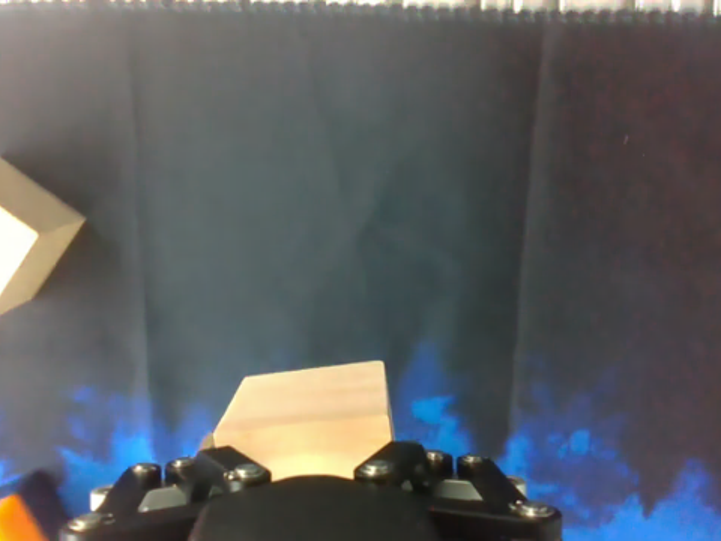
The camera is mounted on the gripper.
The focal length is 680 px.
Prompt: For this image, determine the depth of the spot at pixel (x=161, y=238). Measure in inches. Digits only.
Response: 15

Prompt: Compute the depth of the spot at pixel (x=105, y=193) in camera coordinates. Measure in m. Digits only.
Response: 0.37

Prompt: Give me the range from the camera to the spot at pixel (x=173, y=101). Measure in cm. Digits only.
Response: 36

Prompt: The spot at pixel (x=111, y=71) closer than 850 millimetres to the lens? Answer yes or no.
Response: Yes.

